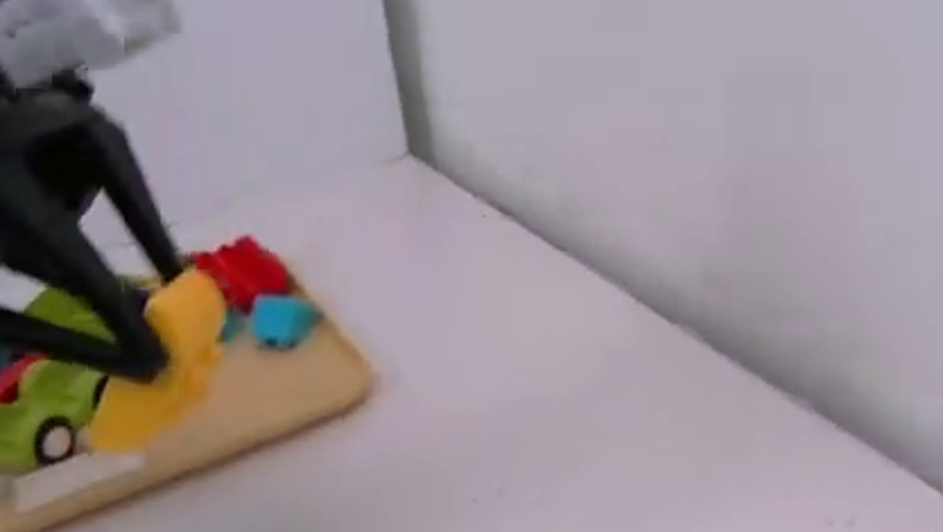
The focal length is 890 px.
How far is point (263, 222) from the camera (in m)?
0.825
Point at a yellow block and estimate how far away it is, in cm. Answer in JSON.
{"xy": [184, 309], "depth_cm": 30.5}
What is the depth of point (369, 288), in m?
0.692
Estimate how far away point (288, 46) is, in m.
0.848
